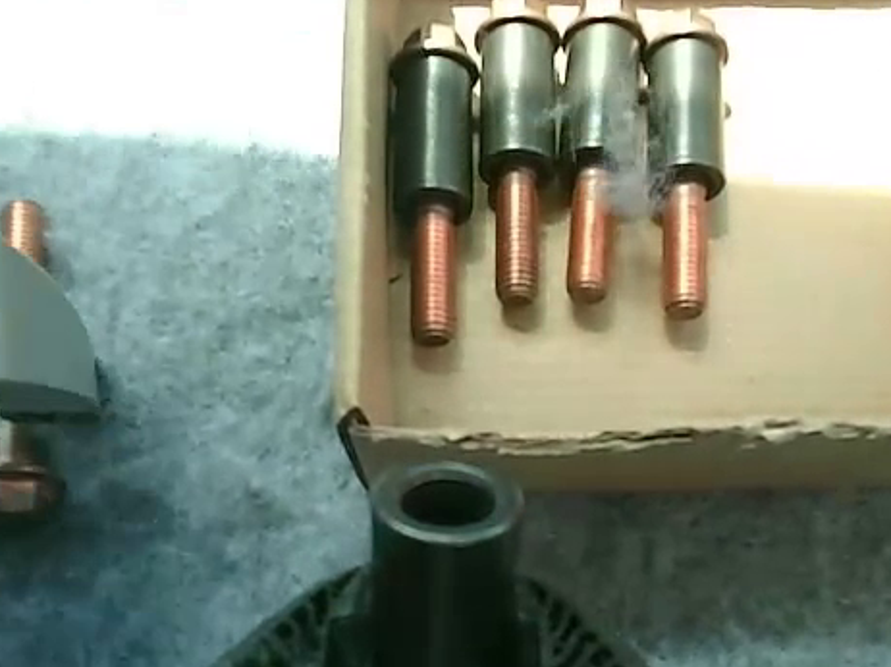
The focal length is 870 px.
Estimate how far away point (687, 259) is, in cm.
19.1
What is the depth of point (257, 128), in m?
0.21
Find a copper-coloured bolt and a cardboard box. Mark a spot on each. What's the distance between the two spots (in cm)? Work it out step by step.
Copper-coloured bolt: pixel (432, 315), depth ≈ 18.4 cm
Cardboard box: pixel (886, 340), depth ≈ 19.9 cm
Offset in the image plane ≈ 10.3 cm
Depth offset = 19.9 - 18.4 = 1.5 cm
Distance = sqrt(offset in the image plane^2 + depth offset^2) = sqrt(10.3^2 + 1.5^2) = 10.4 cm
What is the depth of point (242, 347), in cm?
19.1
